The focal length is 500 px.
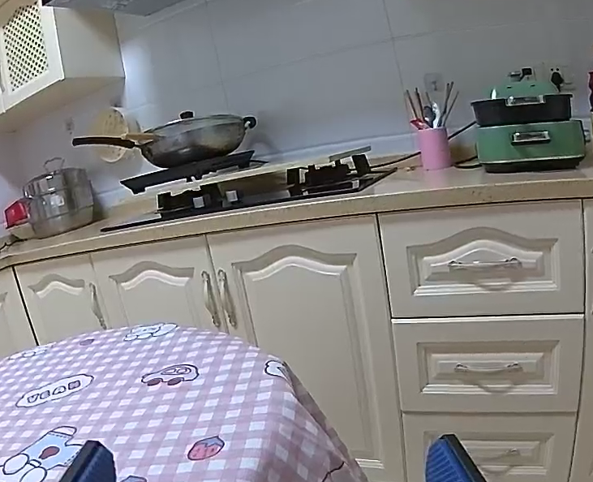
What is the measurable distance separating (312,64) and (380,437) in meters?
1.113

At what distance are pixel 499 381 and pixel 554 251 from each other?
0.971ft

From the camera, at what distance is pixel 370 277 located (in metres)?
1.015

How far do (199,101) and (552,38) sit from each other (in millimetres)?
1174

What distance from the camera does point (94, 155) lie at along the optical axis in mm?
1941

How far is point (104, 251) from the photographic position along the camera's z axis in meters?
1.289

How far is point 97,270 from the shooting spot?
1.318 meters

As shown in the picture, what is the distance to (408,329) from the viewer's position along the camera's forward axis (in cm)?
100.8

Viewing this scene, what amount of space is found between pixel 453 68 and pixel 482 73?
8.4cm

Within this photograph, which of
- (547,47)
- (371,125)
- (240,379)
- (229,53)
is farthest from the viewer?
(229,53)

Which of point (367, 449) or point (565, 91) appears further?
point (565, 91)

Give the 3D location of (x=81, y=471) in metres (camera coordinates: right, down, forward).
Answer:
(-0.048, 0.050, 0.096)

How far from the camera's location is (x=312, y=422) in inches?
16.03

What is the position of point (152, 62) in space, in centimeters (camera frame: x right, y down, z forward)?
(-52.4, -68.5, 175.1)

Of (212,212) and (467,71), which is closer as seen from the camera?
(212,212)

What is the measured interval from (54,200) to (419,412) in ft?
4.879

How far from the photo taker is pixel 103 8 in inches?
60.84

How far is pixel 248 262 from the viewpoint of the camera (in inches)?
44.01

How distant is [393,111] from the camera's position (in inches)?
57.45

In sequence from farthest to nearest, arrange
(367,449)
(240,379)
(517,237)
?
(367,449) > (517,237) > (240,379)

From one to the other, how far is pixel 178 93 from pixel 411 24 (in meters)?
0.851

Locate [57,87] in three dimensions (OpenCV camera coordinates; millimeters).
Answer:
(-861, -592, 1638)

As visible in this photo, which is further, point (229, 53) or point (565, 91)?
point (229, 53)
